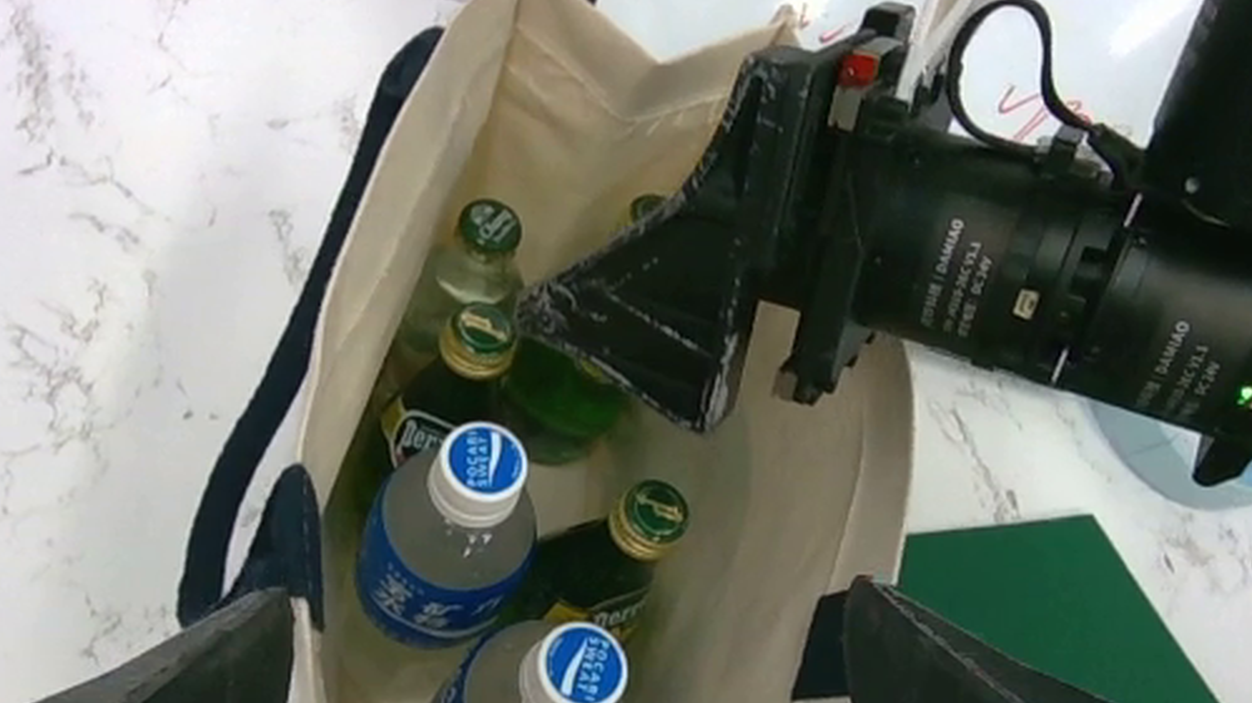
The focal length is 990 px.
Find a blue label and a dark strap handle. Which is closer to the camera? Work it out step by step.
Blue label: at (415, 611), depth ≈ 37.2 cm
Dark strap handle: at (287, 551), depth ≈ 25.4 cm
Comparison: 25.4 < 37.2
Closer to the camera: dark strap handle
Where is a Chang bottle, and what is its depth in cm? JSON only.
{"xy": [470, 272], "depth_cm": 42.4}
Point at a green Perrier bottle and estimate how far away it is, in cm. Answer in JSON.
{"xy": [593, 573], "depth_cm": 39.7}
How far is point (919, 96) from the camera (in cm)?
25.0
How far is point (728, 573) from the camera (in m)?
0.376
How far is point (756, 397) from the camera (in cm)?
39.2
